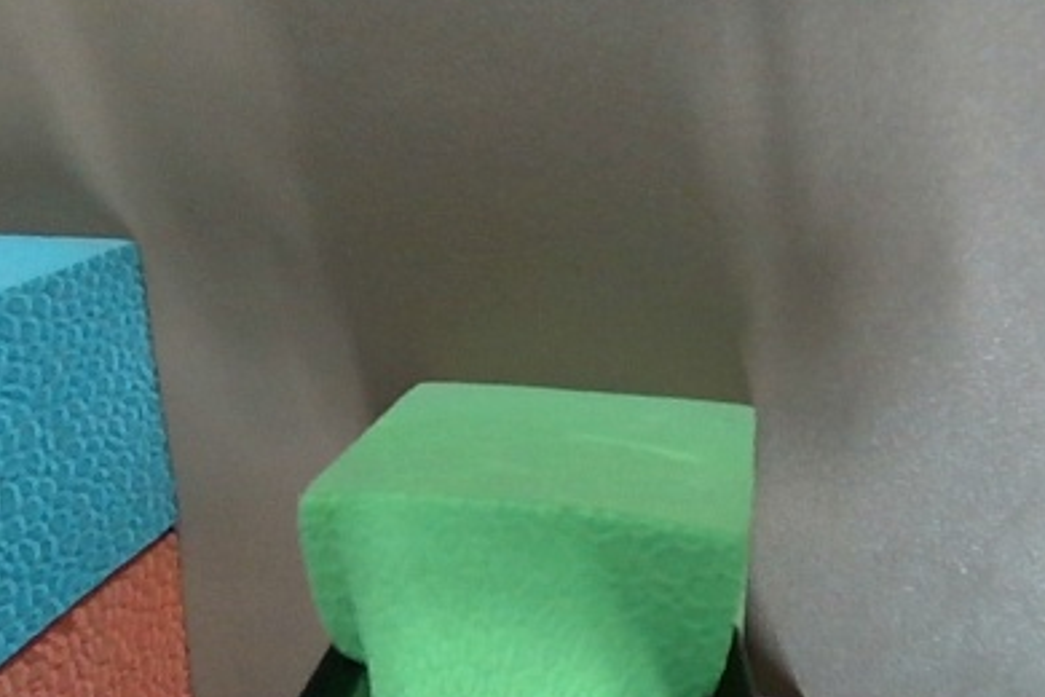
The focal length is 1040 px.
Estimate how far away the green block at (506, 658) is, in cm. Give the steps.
True span ≈ 5.0 cm
Edge pixels: (339, 646), (716, 675)
Span in pixels = √((716 − 339)² + (675 − 646)²) = 378 px
Depth = focal length × true span / span in pixels = 1040 × 5.0 / 378 = 13.8 cm
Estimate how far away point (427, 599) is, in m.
0.14
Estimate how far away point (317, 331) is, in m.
0.19
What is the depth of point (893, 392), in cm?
17.4
